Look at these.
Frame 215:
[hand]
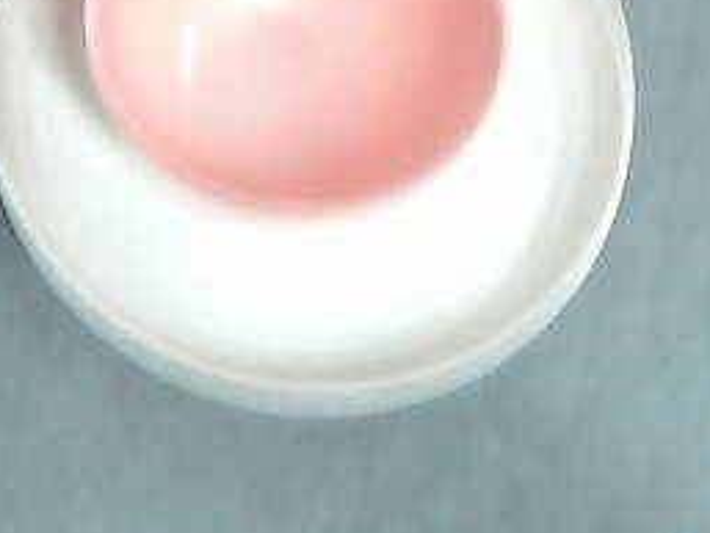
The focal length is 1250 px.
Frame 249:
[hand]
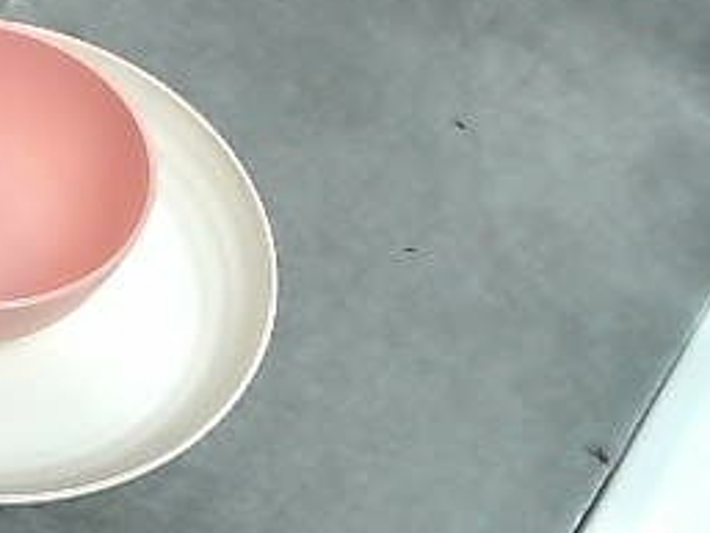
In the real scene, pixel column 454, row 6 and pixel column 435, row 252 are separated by 15.4 cm, point to point.
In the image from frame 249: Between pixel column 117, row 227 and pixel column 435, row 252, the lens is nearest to pixel column 117, row 227.
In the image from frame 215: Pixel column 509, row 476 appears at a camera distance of 40.0 cm.
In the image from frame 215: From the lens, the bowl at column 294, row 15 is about 40.8 cm away.
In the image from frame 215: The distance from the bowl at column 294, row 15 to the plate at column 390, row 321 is 10.4 cm.
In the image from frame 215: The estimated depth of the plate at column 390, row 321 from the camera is 39.3 cm.
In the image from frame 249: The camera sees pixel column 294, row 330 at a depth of 46.8 cm.
